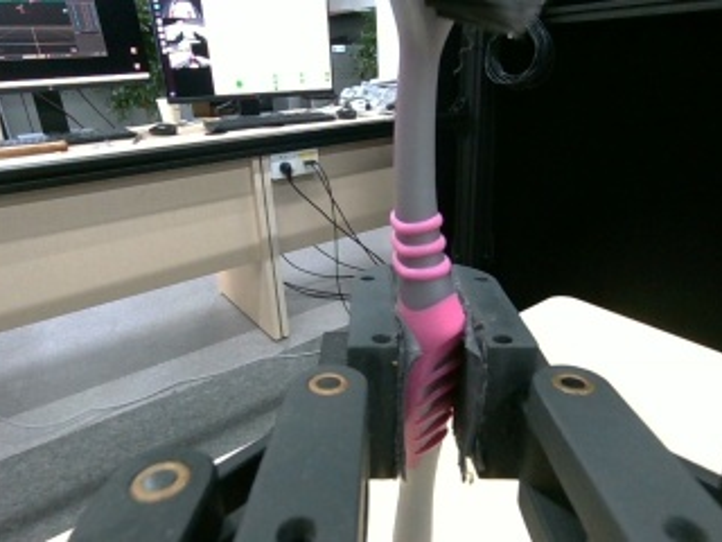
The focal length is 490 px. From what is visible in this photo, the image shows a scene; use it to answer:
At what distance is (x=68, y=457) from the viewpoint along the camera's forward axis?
1332 mm

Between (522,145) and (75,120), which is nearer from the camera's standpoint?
(522,145)

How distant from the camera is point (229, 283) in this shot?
2013 millimetres

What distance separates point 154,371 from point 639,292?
148.8 centimetres

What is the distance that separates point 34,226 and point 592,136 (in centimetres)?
138.7

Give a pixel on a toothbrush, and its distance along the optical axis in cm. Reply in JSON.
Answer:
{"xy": [423, 339], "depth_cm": 8.7}

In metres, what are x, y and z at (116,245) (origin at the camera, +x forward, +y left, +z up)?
(1.384, 0.677, 0.072)

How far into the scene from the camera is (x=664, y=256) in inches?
41.91

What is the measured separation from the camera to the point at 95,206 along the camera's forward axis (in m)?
1.32

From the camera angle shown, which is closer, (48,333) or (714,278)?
(714,278)

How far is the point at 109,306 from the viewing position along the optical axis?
7.002ft

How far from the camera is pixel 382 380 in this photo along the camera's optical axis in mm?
78

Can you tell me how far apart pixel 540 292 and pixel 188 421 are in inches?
42.76

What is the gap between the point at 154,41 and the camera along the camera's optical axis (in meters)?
1.66

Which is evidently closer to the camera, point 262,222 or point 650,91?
point 650,91

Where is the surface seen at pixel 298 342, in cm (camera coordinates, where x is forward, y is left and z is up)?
(178.9, 22.3, -25.8)

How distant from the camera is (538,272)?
1381 millimetres

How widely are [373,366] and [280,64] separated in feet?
6.14
